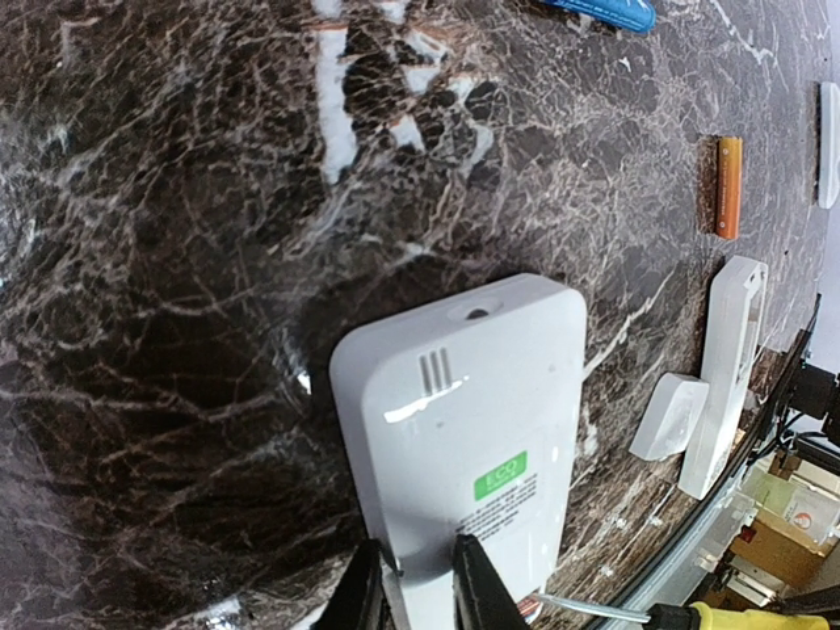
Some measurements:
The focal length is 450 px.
Input: Is advancing the gripper 9 centimeters enough to take its fingertips past the blue battery @ (x=628, y=19)?
[a] Yes
[b] No
Output: [a] Yes
Input: Would moving right or moving left take the gripper toward the orange battery @ (x=730, y=150)?
[a] right
[b] left
Output: [a] right
Input: how far and which way, in camera directions (left/right, up/down, forward/back), is the orange battery @ (x=730, y=150) from the blue battery @ (x=628, y=19)?
[a] 7.4 centimeters to the right, 0.8 centimeters down, 5.4 centimeters forward
[b] 7.4 centimeters to the left, 0.8 centimeters down, 5.4 centimeters forward
Output: [a] 7.4 centimeters to the right, 0.8 centimeters down, 5.4 centimeters forward
